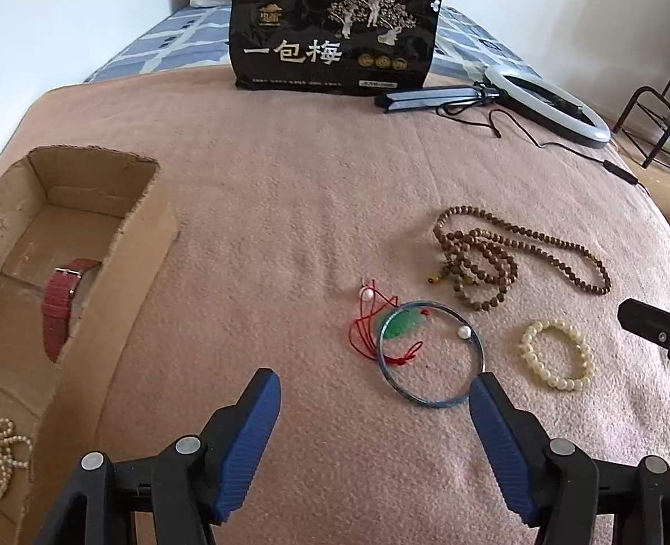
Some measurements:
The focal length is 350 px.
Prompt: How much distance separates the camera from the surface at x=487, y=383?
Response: 9.9 cm

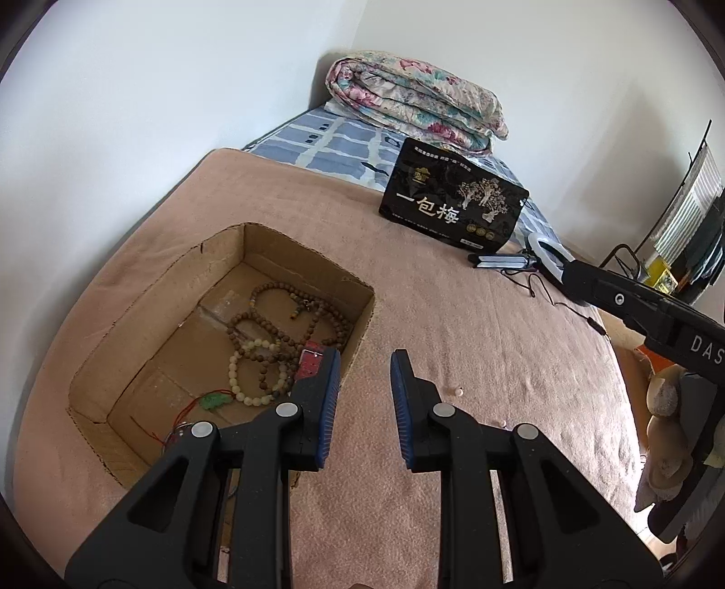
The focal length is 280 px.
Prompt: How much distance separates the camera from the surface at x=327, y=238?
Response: 38.9 cm

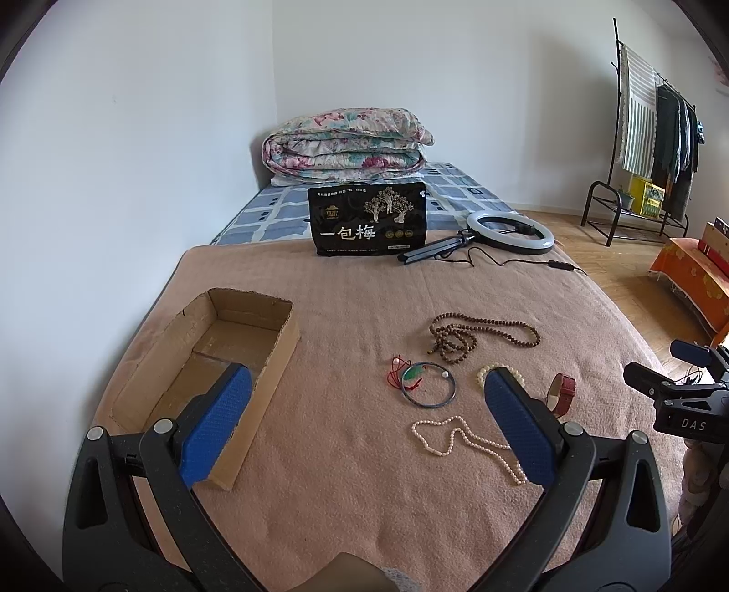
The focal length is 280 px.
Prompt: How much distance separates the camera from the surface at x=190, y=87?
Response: 50.7 cm

